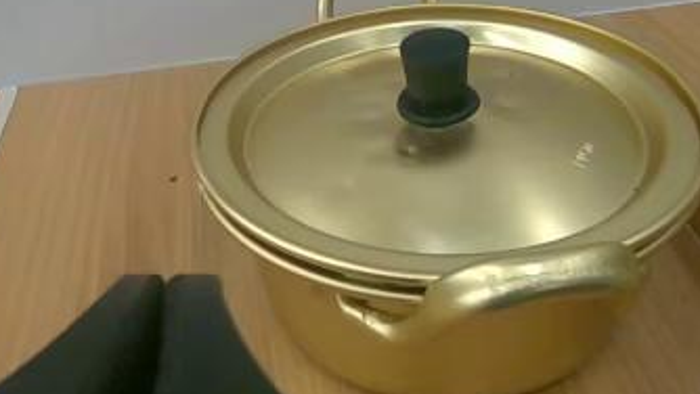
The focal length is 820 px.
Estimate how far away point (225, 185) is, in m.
0.265
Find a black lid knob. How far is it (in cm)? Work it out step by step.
Pixel: (439, 97)
Opposite edges: (439, 28), (439, 126)
Apparent size = 126 - 28 = 98 px
True size ≈ 3.3 cm
Distance from the camera = focal length × true size / apparent size = 820 × 3.3 / 98 = 27.6 cm
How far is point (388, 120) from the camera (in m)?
0.278
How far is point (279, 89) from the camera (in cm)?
32.3
